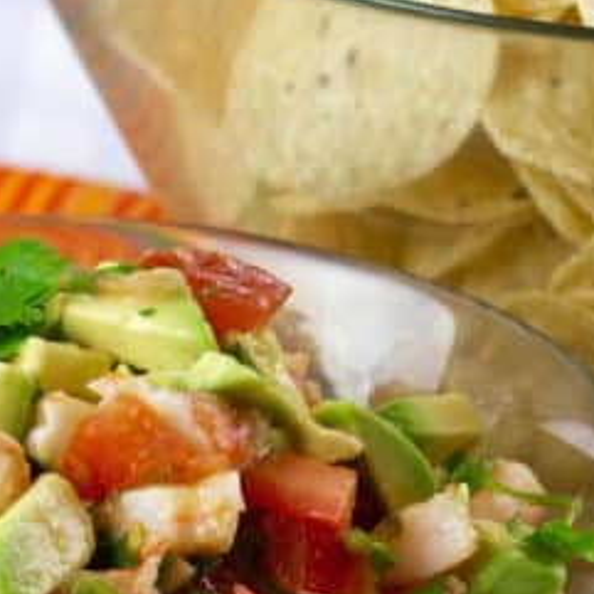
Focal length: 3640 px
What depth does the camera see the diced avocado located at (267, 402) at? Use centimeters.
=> Estimated at 53 centimeters.
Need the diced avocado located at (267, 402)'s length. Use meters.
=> around 0.03 meters
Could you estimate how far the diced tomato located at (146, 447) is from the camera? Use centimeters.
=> Somewhere near 52 centimeters.
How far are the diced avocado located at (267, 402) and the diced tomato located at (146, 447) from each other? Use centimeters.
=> They're about 2 centimeters apart.
